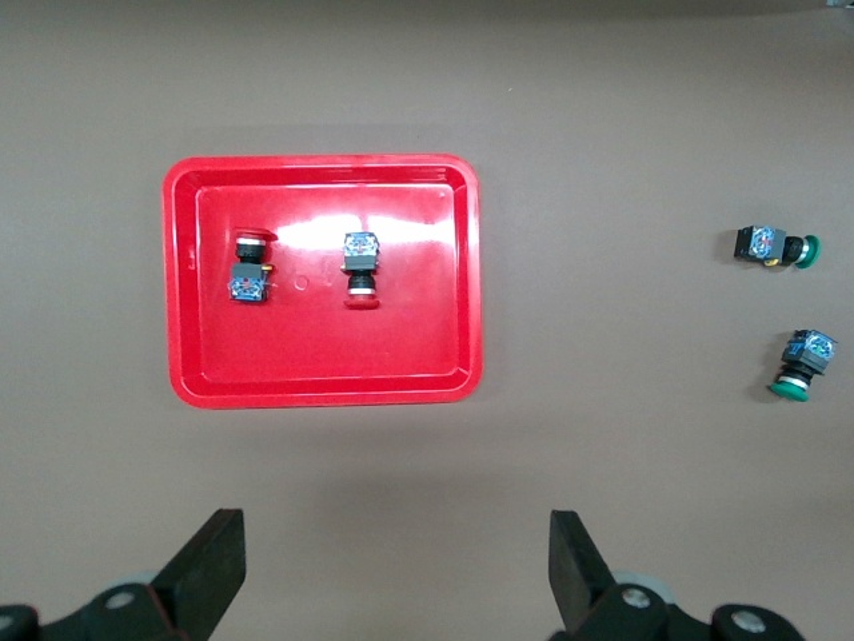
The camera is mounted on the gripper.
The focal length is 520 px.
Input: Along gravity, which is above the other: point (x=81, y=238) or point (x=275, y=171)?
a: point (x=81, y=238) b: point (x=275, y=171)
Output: b
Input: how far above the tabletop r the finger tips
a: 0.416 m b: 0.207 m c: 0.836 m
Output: a
